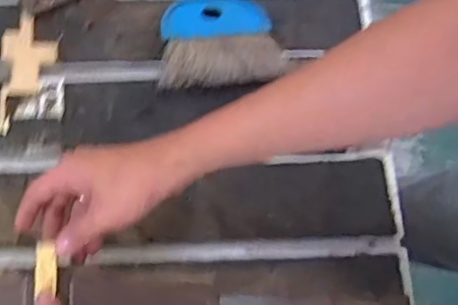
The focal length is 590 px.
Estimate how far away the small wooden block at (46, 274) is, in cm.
49.2
